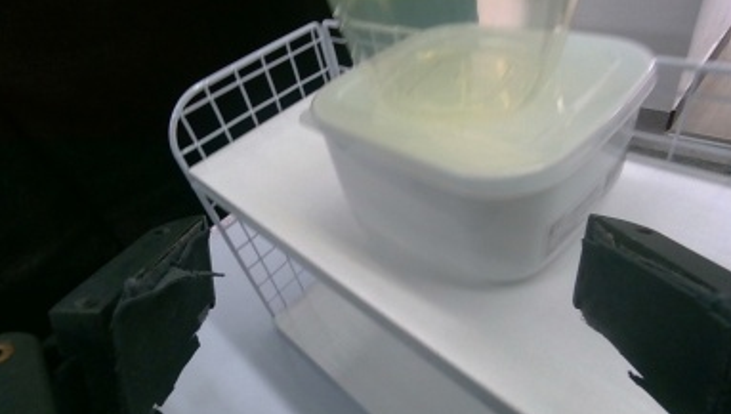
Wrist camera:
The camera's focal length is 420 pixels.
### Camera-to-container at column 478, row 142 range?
~5.8 inches

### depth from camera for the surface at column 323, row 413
~14.0 inches

